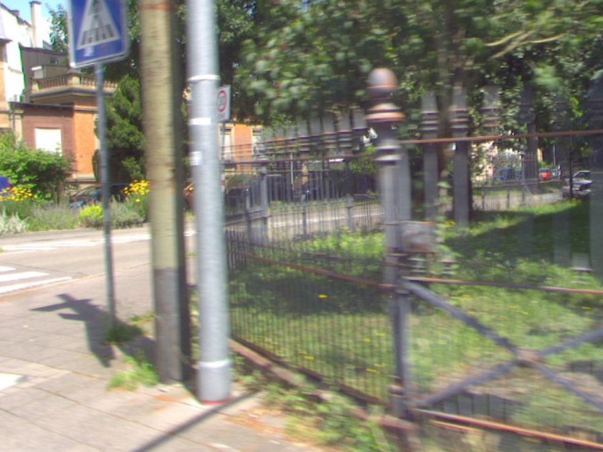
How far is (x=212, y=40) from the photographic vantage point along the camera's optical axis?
4003mm

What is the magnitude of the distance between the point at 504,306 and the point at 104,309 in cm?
416

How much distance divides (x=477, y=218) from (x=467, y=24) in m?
8.91

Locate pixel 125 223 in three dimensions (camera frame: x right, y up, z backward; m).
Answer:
(-5.56, 0.09, -22.80)

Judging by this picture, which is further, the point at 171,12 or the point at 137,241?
the point at 137,241

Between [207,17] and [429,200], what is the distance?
2.25 metres

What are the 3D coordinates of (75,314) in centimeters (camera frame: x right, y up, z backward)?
(-225, -85, -723)

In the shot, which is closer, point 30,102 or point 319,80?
point 319,80

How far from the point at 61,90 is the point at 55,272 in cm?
2752

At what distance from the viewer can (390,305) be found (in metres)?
5.30

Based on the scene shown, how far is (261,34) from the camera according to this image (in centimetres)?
579

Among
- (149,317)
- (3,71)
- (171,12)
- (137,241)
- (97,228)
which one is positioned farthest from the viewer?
(3,71)

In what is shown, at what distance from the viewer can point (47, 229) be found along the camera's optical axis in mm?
21569

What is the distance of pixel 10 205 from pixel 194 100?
64.1 ft

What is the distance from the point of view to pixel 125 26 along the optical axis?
5.51 meters

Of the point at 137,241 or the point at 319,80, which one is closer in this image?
the point at 319,80

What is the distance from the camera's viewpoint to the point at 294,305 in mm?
5718

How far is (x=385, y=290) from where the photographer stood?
19.5 ft

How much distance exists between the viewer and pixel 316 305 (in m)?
5.72

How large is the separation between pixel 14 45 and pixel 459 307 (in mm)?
37668

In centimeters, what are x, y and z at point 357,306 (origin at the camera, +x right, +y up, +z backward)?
(46, -62, -551)

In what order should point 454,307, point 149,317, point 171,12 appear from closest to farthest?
point 171,12 → point 454,307 → point 149,317

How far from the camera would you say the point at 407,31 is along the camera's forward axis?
465cm
